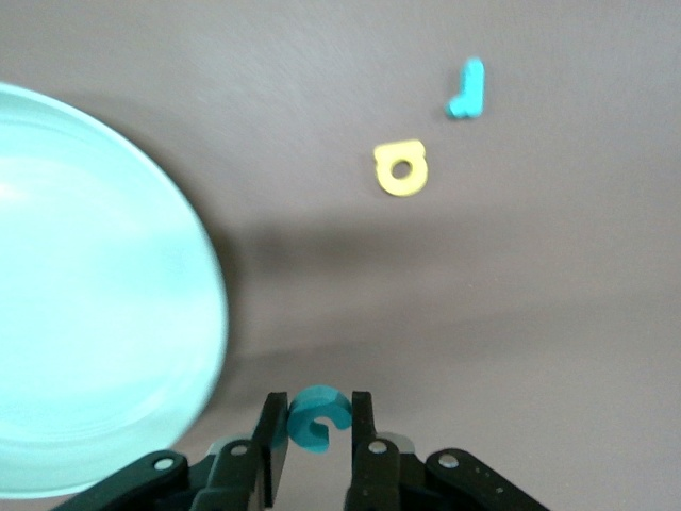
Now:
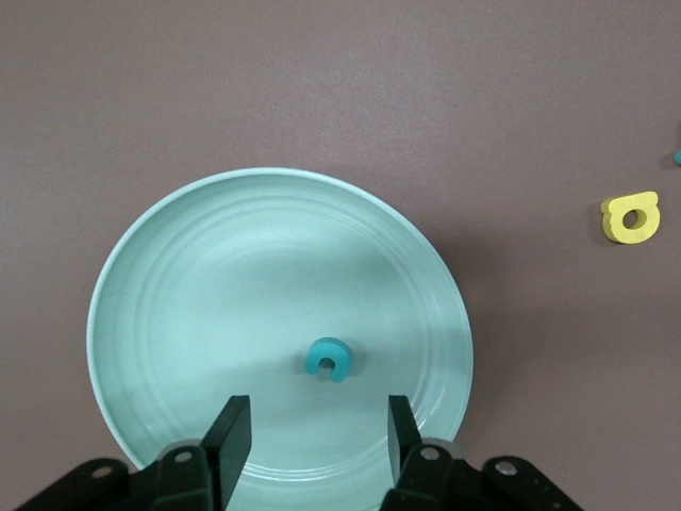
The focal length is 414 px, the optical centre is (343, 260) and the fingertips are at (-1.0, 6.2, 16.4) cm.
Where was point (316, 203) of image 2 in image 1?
[43, 129]
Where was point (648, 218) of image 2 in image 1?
[414, 169]
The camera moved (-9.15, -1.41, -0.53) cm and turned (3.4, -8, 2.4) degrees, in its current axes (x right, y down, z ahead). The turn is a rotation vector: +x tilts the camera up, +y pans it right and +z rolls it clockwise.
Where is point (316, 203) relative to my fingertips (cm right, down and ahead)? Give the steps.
In image 1: (43, 129)
Lens distortion: small
With the camera's turn undone = (43, 129) rotated by (-3.4, 8, -2.4) degrees = (123, 175)
Disparity in x = 123 - 316 = -193 px
Pixels from centre = 123 - 343 = -220 px
Depth = (focal length * move right - pixels from centre * move ahead) / disparity = (414 * (-9.15) - (-220) * (-0.53)) / (-193) = (-3788.1 - 116.6) / (-193) = -3904.7 / (-193) = 20.2 cm
Right of the camera = (x - centre x) * depth / focal length = (316 - 343) * 20.2 / 414 = -1.3 cm
Down from the camera = (y - centre y) * depth / focal length = (203 - 260) * 20.2 / 414 = -2.8 cm
Offset = (right, down, depth) - fingertips = (-1.3, -2.8, 20.2) - (-1.0, 6.2, 16.4) = (-0.3, -9.0, 3.8) cm
Between the fingers? no
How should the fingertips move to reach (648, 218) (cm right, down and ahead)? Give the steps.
In image 1: (414, 169)
Lens distortion: small
With the camera's turn undone = (414, 169) rotated by (-3.4, 8, -2.4) degrees = (471, 188)
Disparity in x = 471 - 648 = -177 px
Pixels from centre = 471 - 343 = 128 px
Depth = (focal length * move right - pixels from centre * move ahead) / disparity = (414 * (-9.15) - 128 * (-0.53)) / (-177) = (-3788.1 - (-67.84)) / (-177) = -3720.26 / (-177) = 21.0 cm
Right of the camera = (x - centre x) * depth / focal length = (648 - 343) * 21.0 / 414 = 15.5 cm
Down from the camera = (y - centre y) * depth / focal length = (218 - 260) * 21.0 / 414 = -2.1 cm
Offset = (right, down, depth) - fingertips = (15.5, -2.1, 21.0) - (-1.0, 6.2, 16.4) = (16.5, -8.3, 4.6) cm
Between the fingers? no
